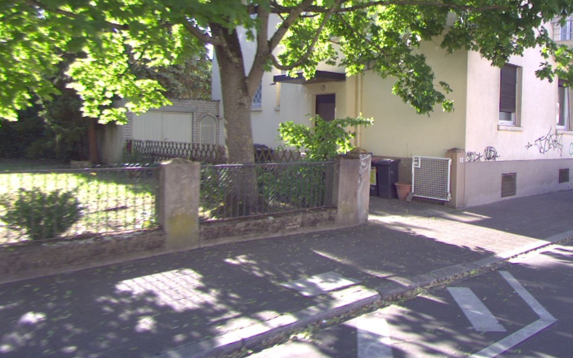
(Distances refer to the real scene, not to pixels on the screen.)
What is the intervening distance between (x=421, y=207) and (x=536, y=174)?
459 centimetres

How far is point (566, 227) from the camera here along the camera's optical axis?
26.8 ft

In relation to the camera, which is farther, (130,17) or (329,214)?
(329,214)

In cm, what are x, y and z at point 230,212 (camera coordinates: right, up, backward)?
(-74, -43, -666)

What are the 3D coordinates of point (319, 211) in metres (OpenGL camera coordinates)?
(0.53, -0.49, -7.40)

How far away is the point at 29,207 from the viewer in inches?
212

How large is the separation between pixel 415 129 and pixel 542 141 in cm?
415

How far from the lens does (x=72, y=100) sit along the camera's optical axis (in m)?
15.5

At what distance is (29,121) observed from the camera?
59.3 ft

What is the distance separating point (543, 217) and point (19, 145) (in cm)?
2023

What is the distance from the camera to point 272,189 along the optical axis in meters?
7.68

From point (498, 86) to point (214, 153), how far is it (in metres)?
11.0

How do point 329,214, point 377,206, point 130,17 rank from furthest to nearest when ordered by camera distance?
point 377,206 → point 329,214 → point 130,17

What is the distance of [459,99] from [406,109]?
1512mm

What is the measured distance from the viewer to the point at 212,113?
18236 millimetres

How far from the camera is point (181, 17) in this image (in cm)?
500

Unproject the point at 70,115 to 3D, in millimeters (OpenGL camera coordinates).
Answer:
(-7015, 2057, -16394)

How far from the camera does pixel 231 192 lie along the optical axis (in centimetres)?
686

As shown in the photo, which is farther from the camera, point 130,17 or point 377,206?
point 377,206

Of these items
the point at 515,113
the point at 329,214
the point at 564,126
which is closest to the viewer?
the point at 329,214

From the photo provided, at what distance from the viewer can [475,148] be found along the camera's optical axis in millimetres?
10233

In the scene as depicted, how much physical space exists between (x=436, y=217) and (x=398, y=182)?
97.2 inches

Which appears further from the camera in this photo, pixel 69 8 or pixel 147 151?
pixel 147 151
